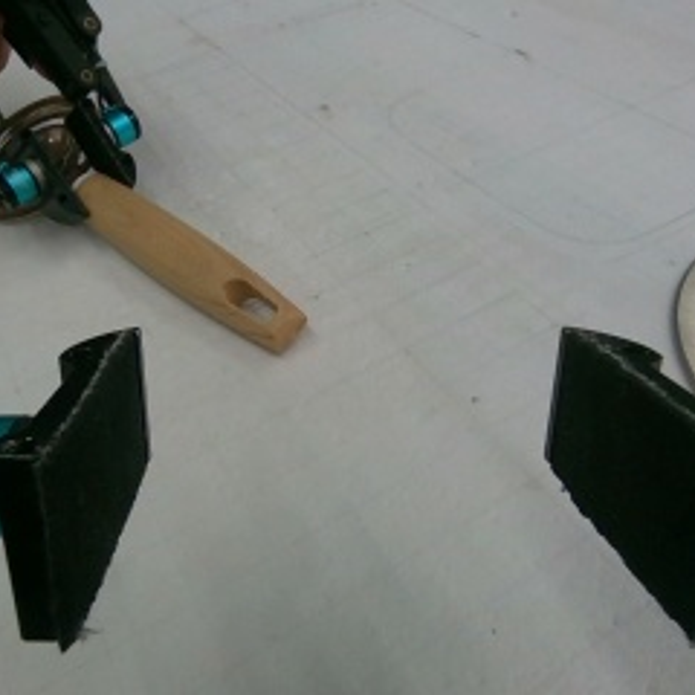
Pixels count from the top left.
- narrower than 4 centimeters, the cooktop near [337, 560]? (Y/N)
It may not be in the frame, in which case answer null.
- null
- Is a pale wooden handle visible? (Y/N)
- Y
